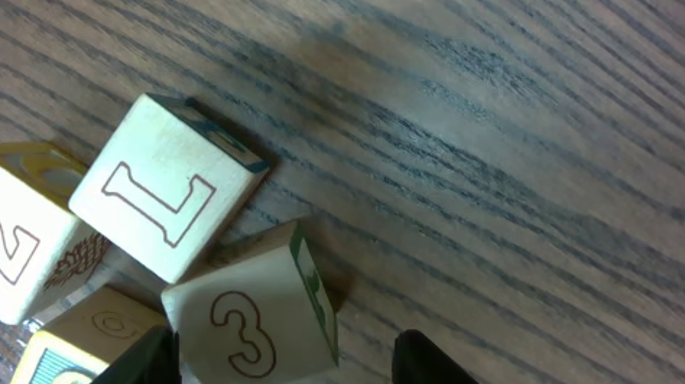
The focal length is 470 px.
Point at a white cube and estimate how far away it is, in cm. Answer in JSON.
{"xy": [175, 175], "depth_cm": 9.7}
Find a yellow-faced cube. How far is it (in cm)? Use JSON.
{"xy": [5, 246], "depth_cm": 10.1}
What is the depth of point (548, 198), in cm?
12.2
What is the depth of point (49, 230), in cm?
10.0
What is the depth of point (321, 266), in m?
0.13
